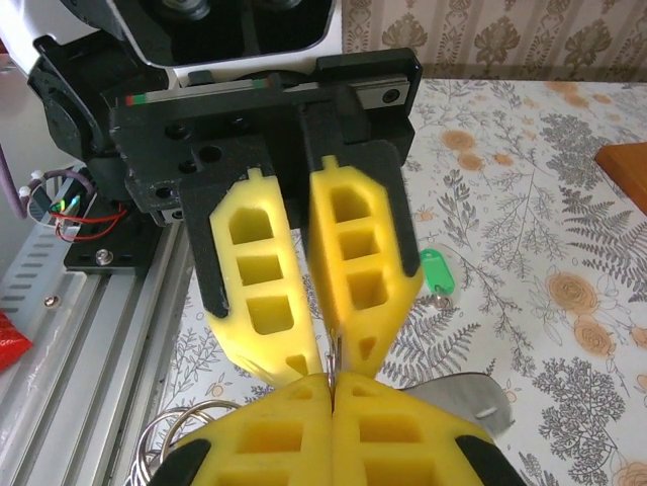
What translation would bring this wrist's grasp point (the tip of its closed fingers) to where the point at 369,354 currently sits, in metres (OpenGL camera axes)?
(0.010, 0.006, -0.011)

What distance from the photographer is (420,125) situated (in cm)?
48.1

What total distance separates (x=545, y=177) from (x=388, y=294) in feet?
1.292

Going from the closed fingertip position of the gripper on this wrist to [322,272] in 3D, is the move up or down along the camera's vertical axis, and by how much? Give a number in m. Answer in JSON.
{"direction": "up", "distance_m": 0.027}

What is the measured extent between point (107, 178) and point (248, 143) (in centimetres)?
27.3

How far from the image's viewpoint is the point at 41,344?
0.288 m

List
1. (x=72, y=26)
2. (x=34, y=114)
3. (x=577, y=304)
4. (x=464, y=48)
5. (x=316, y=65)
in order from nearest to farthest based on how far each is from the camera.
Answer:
1. (x=316, y=65)
2. (x=72, y=26)
3. (x=577, y=304)
4. (x=34, y=114)
5. (x=464, y=48)

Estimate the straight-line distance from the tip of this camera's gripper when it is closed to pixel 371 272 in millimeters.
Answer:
33

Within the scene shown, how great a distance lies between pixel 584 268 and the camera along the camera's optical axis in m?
0.345

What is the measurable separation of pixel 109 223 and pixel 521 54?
62.8cm

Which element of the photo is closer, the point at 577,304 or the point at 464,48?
the point at 577,304

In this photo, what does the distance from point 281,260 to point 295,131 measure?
43 mm

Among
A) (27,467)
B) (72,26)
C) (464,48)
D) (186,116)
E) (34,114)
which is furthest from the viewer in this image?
(464,48)

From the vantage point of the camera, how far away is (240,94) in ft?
0.376

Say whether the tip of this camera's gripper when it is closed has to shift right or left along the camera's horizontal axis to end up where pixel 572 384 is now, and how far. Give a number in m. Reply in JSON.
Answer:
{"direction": "right", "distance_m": 0.175}

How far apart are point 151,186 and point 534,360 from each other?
28.6 cm

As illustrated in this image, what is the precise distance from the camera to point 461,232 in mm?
370

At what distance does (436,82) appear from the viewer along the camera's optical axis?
549 millimetres

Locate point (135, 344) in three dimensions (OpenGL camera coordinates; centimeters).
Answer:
(-14.3, -7.6, -29.4)

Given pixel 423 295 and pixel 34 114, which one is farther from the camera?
pixel 34 114

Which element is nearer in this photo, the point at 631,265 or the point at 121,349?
the point at 121,349

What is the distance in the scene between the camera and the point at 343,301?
10.4 cm

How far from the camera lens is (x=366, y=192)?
11.2 centimetres

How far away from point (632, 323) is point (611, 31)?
0.507m

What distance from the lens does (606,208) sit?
1.295 ft

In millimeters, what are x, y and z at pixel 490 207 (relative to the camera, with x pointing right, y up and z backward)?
(164, 35, -393)

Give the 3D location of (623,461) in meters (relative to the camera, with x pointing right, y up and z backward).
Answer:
(0.188, -0.138, -0.248)
